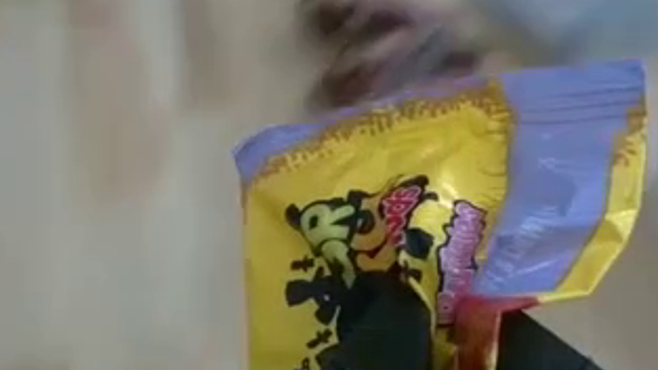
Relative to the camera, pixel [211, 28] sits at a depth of 0.41 m.
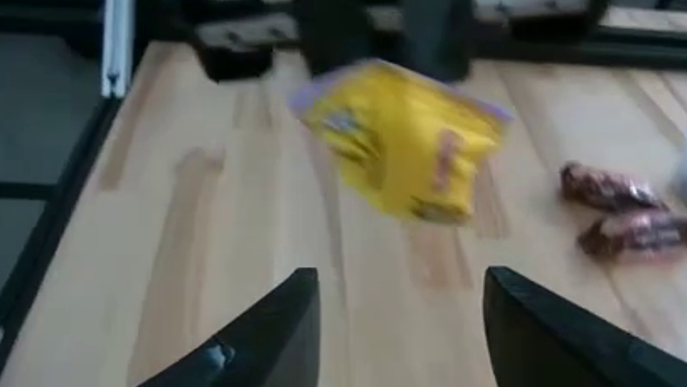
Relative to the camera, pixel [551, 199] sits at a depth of 0.44 m.
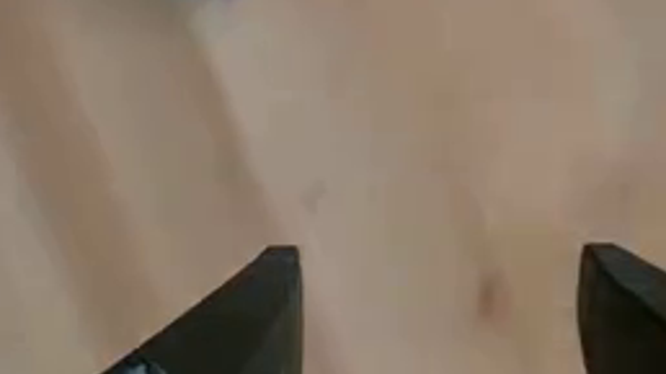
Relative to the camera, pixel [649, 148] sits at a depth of 0.19 m.
